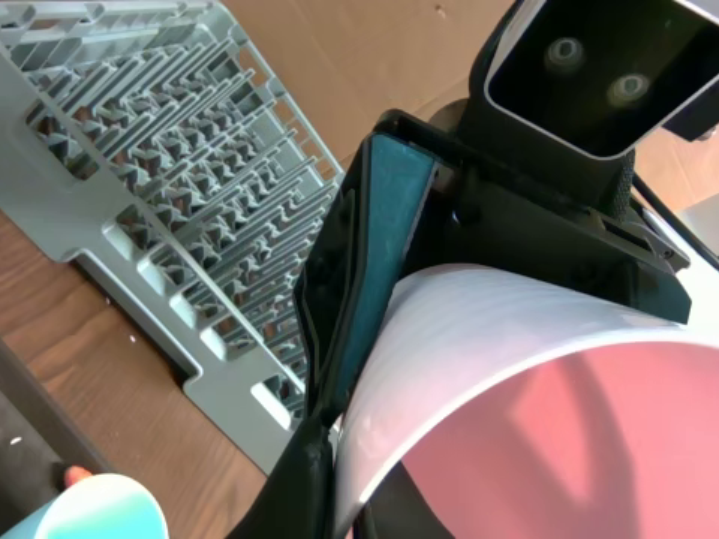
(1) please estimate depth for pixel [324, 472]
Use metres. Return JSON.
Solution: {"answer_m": 0.074}
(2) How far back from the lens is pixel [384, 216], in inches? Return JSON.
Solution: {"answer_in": 4.7}
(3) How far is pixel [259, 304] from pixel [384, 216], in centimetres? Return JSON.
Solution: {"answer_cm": 47.6}
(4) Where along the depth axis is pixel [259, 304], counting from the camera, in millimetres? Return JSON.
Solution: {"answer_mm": 576}
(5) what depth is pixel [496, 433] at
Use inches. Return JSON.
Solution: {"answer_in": 4.8}
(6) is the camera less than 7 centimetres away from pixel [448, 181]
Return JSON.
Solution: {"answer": false}
